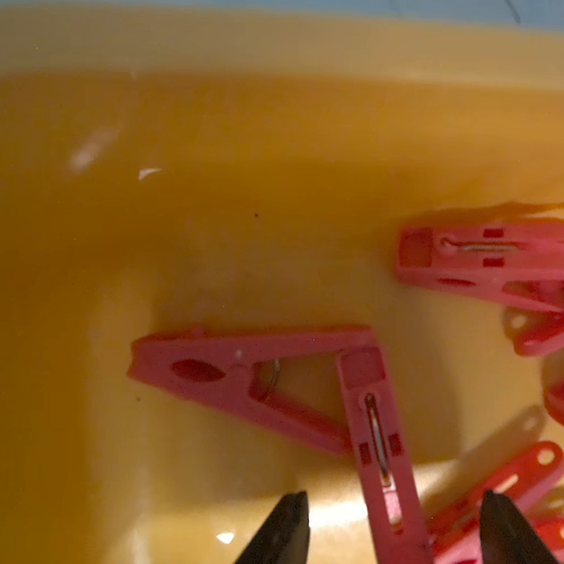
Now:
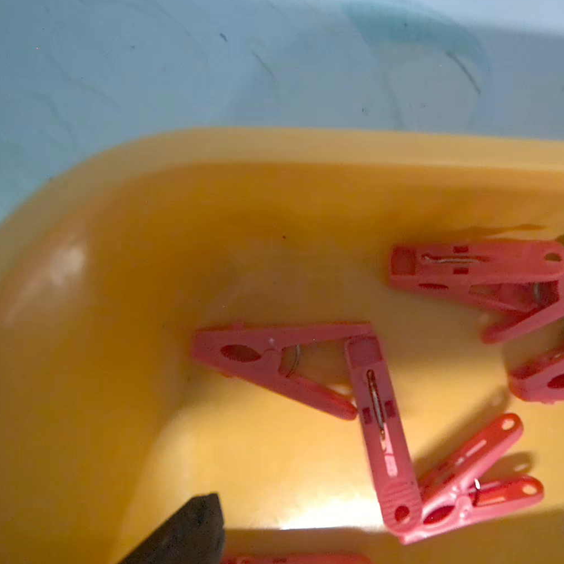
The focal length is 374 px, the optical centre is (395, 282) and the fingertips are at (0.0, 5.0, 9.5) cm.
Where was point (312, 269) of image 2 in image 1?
[295, 261]
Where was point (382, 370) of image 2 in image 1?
[386, 393]
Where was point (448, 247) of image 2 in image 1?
[477, 230]
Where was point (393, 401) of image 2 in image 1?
[399, 433]
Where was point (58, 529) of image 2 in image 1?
out of view
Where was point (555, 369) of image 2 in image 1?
out of view
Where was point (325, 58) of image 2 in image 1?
out of view
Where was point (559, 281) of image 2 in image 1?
out of view
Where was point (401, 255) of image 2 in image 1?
[413, 239]
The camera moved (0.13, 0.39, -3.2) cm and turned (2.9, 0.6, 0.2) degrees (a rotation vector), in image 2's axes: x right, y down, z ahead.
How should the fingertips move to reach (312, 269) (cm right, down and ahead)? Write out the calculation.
Match in image 1: (295, 261)
Lens distortion: small
Without the rotation = (295, 261) rotated by (-2.9, -0.6, -0.2) degrees = (291, 280)
Disparity in x = 291 - 312 = -21 px
Pixels from centre = 291 - 395 = -104 px
Depth = (focal length * move right - pixels from centre * move ahead) / disparity = (374 * 0.13 - (-104) * (-3.2)) / (-21) = (48.62 - 332.8) / (-21) = -284.18 / (-21) = 13.5 cm
Right of the camera = (x - centre x) * depth / focal length = (312 - 395) * 13.5 / 374 = -3.0 cm
Down from the camera = (y - centre y) * depth / focal length = (269 - 282) * 13.5 / 374 = -0.5 cm
From the fingertips = (right, down, depth) - fingertips = (-3.0, -0.5, 13.5) - (0.0, 5.0, 9.5) = (-3.0, -5.5, 4.0) cm
Between the fingers? no
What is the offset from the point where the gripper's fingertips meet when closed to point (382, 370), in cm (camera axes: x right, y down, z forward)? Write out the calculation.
Match in image 1: (386, 393)
Lens distortion: small
Without the rotation = (386, 393) rotated by (-2.9, -0.6, -0.2) degrees = (382, 414)
Disparity in y = 414 - 370 = 44 px
Pixels from centre = 414 - 282 = 132 px
Depth = (focal length * move down - pixels from centre * move ahead) / disparity = (374 * 0.39 - 132 * (-3.2)) / 44 = (145.86 - (-422.4)) / 44 = 568.26 / 44 = 12.9 cm
Right of the camera ≈ -0.4 cm
Down from the camera ≈ 2.8 cm
From the fingertips = (right, down, depth) - fingertips = (-0.4, 2.8, 12.9) - (0.0, 5.0, 9.5) = (-0.4, -2.2, 3.4) cm
Between the fingers? no
